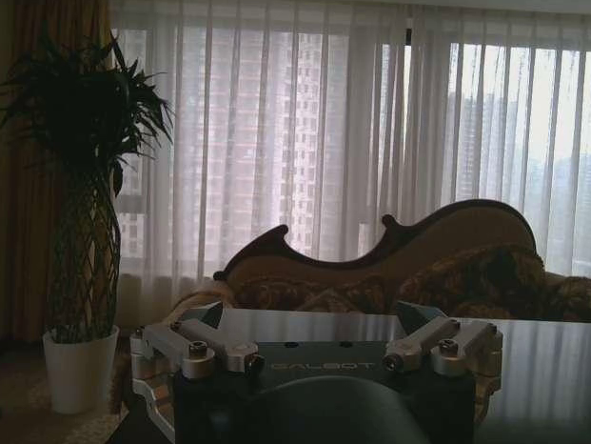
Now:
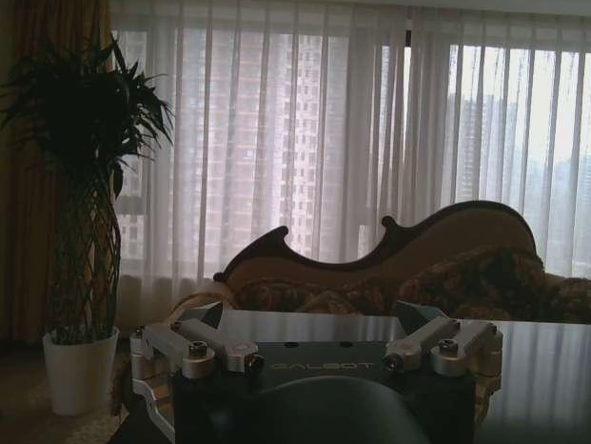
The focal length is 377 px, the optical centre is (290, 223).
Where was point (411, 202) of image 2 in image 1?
[411, 201]
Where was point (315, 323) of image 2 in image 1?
[315, 322]
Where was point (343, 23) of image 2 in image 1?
[343, 21]
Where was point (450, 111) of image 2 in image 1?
[450, 109]
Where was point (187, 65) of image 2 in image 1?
[187, 63]
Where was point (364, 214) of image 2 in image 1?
[364, 213]
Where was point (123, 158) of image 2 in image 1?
[122, 157]
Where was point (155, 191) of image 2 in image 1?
[155, 190]
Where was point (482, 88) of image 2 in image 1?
[483, 86]
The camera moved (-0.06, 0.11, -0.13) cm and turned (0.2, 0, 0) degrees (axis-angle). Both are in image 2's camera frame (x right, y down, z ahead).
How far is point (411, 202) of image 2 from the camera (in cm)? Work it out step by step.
Match in image 1: (411, 201)
Lens distortion: small
With the camera's turn undone = (411, 201) rotated by (-0.2, 0, 0) degrees = (411, 202)
Disparity in x = 411 - 411 = 0 px, too small to triangulate
Estimated depth: about 254.6 cm
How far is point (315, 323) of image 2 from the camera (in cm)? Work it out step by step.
Match in image 1: (315, 322)
Lens distortion: small
With the camera's turn undone = (315, 322) rotated by (-0.2, 0, 0) degrees = (315, 323)
Disparity in x = 315 - 315 = 0 px, too small to triangulate
Estimated depth: about 62.8 cm
